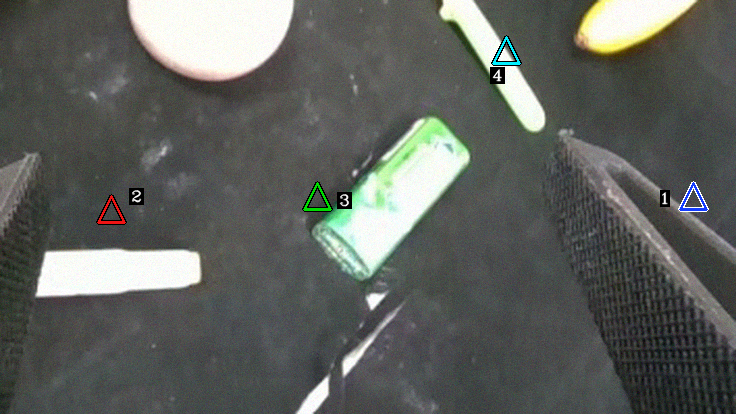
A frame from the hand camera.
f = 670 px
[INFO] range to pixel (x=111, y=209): 25.4 cm
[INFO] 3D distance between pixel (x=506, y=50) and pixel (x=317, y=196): 15.0 cm
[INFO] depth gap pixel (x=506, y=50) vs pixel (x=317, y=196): 8.3 cm
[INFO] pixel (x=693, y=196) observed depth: 42.0 cm
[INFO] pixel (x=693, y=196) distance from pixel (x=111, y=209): 32.8 cm
